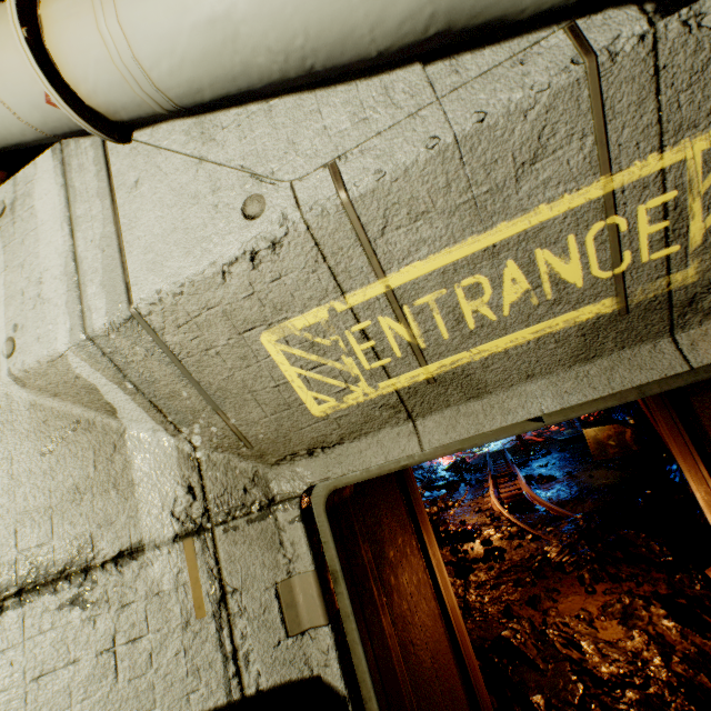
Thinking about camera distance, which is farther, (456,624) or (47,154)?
(456,624)

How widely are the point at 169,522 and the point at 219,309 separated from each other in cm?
84

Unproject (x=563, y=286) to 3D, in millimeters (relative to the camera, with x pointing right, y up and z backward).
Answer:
(605, 202, -1032)

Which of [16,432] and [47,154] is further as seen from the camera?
[47,154]

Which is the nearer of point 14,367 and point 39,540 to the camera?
point 39,540

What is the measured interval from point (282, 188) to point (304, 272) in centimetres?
24

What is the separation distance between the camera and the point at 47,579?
1.19m

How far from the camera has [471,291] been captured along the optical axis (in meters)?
1.05

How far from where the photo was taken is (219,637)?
126cm

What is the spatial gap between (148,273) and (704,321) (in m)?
1.72

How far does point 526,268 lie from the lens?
101 centimetres

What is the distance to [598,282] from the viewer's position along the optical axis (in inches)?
40.3

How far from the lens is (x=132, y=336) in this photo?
3.90 feet

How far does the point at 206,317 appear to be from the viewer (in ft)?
3.74

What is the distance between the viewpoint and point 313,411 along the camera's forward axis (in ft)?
4.33

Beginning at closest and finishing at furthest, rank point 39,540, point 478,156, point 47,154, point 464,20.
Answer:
point 464,20 → point 478,156 → point 39,540 → point 47,154

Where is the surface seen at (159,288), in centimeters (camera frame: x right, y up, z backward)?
(-61, 21, -111)

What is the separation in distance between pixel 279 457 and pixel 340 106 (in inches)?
48.3

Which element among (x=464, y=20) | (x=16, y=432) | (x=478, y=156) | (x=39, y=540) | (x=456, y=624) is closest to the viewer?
(x=464, y=20)

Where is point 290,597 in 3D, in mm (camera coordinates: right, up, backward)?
(-249, -925, -1360)

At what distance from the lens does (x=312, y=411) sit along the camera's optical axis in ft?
4.33

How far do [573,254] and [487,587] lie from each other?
5531 millimetres

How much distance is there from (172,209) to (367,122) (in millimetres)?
663
